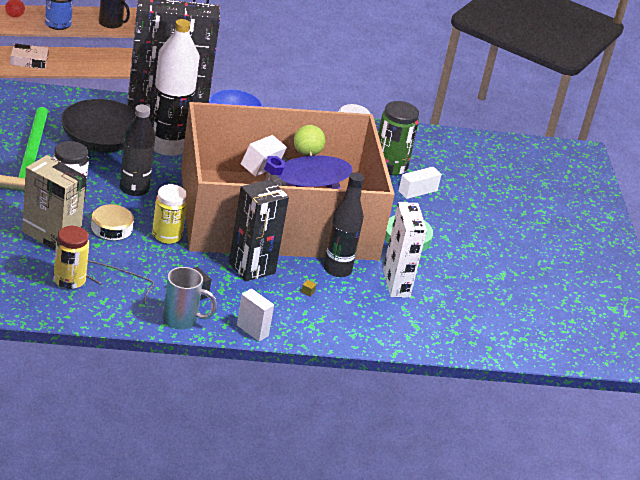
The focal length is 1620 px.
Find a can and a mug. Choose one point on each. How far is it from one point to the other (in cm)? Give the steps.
Can: pixel (112, 222), depth ≈ 329.5 cm
Mug: pixel (185, 298), depth ≈ 306.8 cm
Difference in the image plane ≈ 22.2 cm
Depth difference = 329.5 - 306.8 = 22.7 cm
Distance = √(difference in the image plane² + depth difference²) = √(22.2² + 22.7²) = 31.8 cm
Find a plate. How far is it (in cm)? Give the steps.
Pixel: (315, 171)
Edge pixels: (282, 173), (352, 168)
Apparent size = √((352 - 282)² + (173 - 168)²) = 70 px
Actual size ≈ 14.7 cm
Depth = focal length · actual size / apparent size = 1620 · 14.7 / 70 = 340.2 cm
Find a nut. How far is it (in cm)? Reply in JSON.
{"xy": [274, 165], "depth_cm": 336.8}
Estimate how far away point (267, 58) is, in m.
5.54
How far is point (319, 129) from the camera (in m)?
3.45
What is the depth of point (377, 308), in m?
3.26
